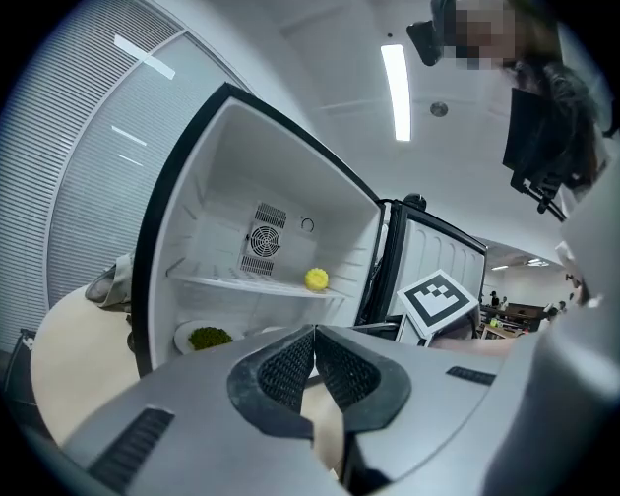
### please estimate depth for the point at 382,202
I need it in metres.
0.337m

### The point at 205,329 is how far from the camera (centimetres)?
26.7cm

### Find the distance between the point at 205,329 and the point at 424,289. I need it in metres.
0.407m

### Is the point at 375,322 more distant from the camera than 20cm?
Yes

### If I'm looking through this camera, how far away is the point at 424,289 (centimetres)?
13.9cm

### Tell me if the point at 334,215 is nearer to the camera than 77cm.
Yes

